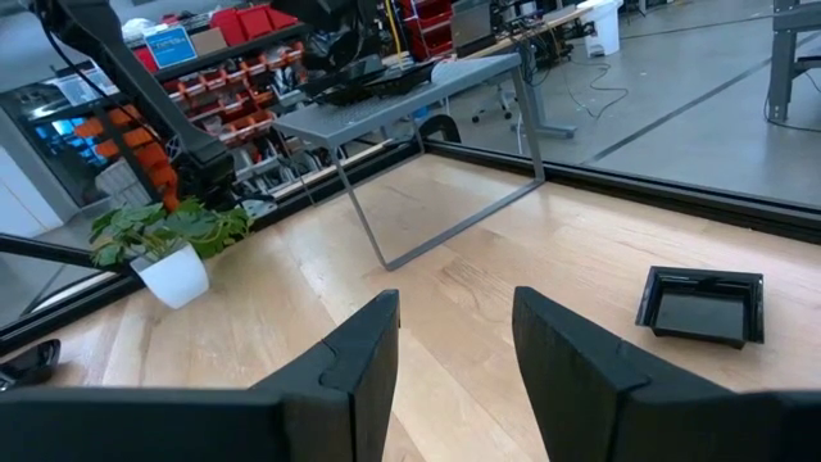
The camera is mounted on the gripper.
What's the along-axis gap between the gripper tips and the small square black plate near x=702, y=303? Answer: 5.4in.
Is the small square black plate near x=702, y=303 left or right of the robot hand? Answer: The small square black plate near x=702, y=303? right.
